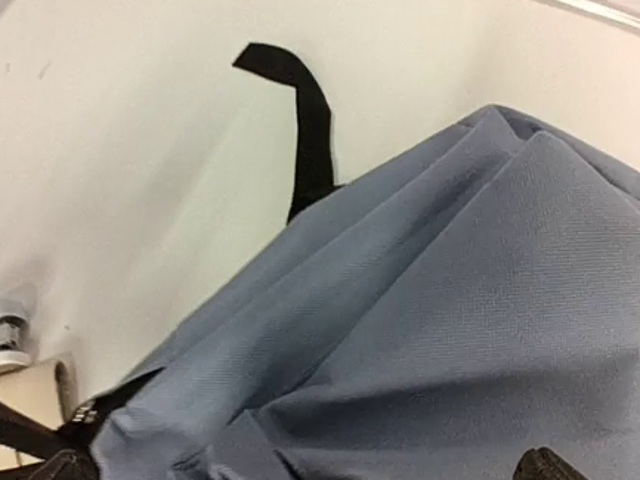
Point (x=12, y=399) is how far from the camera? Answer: 0.289 m
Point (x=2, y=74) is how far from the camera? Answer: 0.436 m
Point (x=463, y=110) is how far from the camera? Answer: 0.325 m
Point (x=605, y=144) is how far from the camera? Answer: 0.299 m
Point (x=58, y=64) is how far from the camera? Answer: 0.420 m
